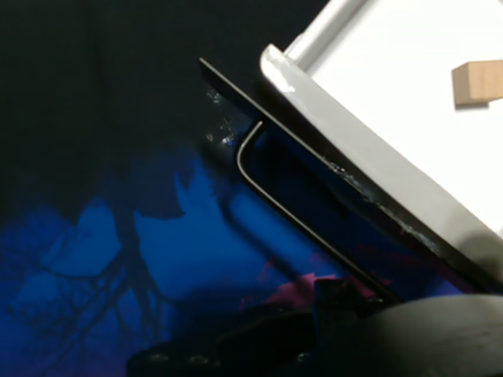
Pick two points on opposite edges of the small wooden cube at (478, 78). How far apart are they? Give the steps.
Physical size ≈ 2.1 cm
Opposite edges: (477, 61), (481, 102)
Size in the image = sqrt((481 - 477)^2 + (102 - 61)^2) = 41 px
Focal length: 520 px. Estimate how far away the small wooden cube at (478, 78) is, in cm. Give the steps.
Distance from the camera = focal length * physical size / size in the image = 520 * 2.1 / 41 = 26.6 cm
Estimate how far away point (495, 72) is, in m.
0.27
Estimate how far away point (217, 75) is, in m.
0.21
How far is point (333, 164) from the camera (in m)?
0.21
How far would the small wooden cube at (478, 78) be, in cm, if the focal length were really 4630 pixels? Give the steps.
Distance from the camera = focal length * physical size / size in the image = 4630 * 2.1 / 41 = 237.1 cm
